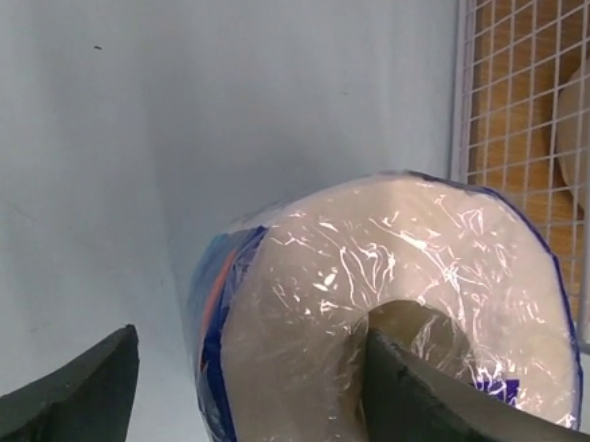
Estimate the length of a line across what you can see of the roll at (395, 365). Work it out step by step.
Actual size ≈ 10.2 cm
Opposite edges: (207, 424), (569, 312)
Size in pixels = sqrt((569 - 207)^2 + (424 - 312)^2) = 379 px
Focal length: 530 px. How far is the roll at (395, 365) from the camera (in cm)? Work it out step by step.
Depth = focal length * actual size / size in pixels = 530 * 10.2 / 379 = 14.3 cm
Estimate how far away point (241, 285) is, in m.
0.127
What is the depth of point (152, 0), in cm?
22.4
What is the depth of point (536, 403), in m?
0.142
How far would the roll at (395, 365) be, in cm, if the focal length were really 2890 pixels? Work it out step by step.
Depth = focal length * actual size / size in pixels = 2890 * 10.2 / 379 = 77.8 cm
